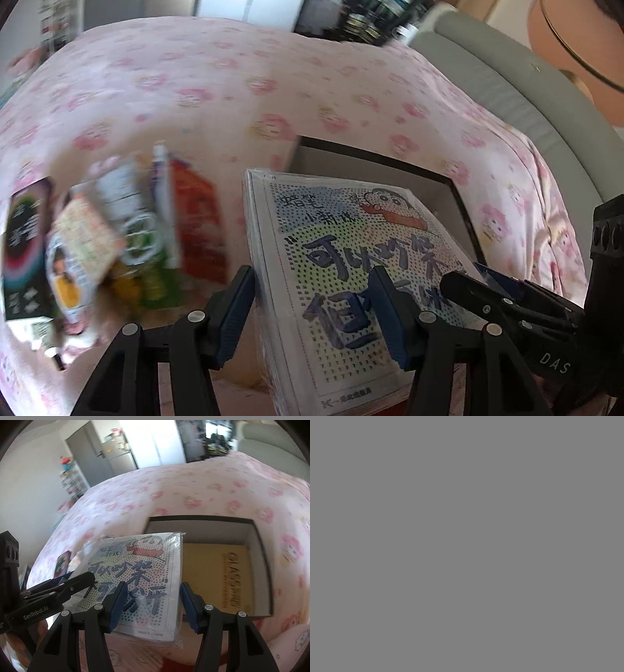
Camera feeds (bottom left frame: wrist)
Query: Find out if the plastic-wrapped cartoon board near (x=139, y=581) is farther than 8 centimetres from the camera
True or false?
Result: true
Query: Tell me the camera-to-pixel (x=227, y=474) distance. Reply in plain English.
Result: The camera is 47.2 centimetres from pixel (x=227, y=474).
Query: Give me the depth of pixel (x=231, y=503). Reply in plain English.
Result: I'd estimate 38.3 centimetres.
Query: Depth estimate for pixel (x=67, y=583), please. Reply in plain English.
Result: Estimated at 9.6 centimetres.
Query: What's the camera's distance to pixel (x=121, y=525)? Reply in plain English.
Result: Depth: 50.4 centimetres.
